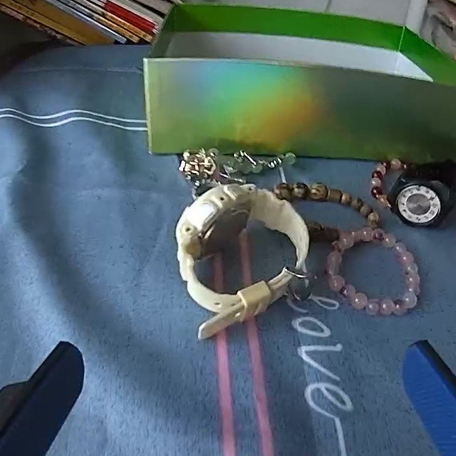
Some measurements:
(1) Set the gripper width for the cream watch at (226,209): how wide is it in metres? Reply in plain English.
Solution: Around 0.065 metres across.
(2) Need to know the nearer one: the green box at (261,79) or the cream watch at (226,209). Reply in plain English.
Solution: It's the cream watch.
